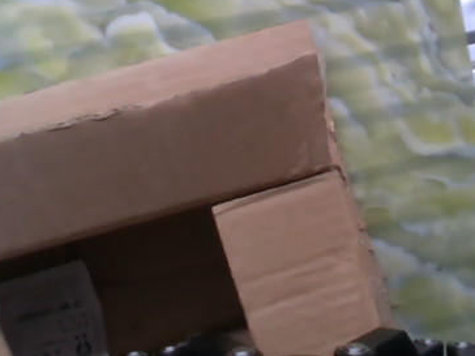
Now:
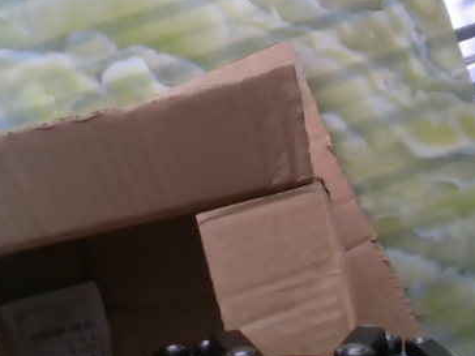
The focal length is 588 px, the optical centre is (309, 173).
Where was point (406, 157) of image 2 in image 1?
[402, 151]
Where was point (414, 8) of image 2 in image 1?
[430, 4]
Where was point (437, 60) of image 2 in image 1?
[445, 60]
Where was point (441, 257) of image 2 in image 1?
[422, 252]
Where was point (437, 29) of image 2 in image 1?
[450, 28]
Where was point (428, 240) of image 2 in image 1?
[412, 234]
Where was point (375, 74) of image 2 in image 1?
[384, 66]
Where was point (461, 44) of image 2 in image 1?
[470, 47]
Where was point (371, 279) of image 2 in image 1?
hidden
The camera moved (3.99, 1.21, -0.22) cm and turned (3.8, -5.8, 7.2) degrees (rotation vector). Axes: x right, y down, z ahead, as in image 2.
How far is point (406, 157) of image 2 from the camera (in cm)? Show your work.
Match in image 1: (402, 151)
Lens distortion: small
Corrected for the turn = (402, 151) rotated by (-3.8, 5.8, -7.2) degrees = (463, 174)
Shift in x = 463 - 406 = 57 px
Pixels from centre = 463 - 309 = 154 px
Depth = (focal length · move right - pixels from centre · move ahead) / shift = (588 · 3.99 - 154 · (-0.22)) / 57 = (2346.12 - (-33.88)) / 57 = 2380 / 57 = 41.8 cm
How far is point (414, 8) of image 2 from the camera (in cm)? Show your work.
Match in image 1: (430, 4)
Lens distortion: small
Corrected for the turn = (430, 4) rotated by (-3.8, 5.8, -7.2) degrees = (471, 24)
Shift in x = 471 - 414 = 57 px
Pixels from centre = 471 - 309 = 162 px
Depth = (focal length · move right - pixels from centre · move ahead) / shift = (588 · 3.99 - 162 · (-0.22)) / 57 = (2346.12 - (-35.64)) / 57 = 2381.76 / 57 = 41.8 cm
